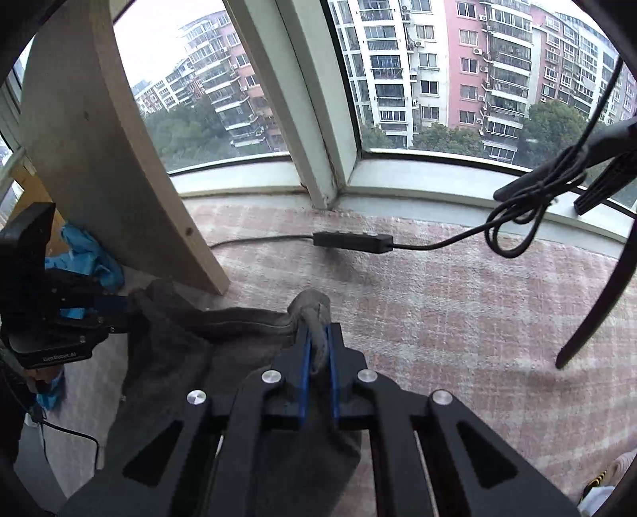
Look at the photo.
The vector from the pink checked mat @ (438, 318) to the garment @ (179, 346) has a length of 0.208 metres.
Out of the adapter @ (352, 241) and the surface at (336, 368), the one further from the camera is the adapter @ (352, 241).
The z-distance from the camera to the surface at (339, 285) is 0.195 metres.
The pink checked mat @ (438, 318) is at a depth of 0.161 metres.
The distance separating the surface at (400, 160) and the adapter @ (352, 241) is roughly 0.127 metres.
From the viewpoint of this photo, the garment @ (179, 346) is 0.180 metres away.
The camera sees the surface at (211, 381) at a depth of 0.171 metres.
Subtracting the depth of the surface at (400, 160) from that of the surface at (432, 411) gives -0.175 metres.
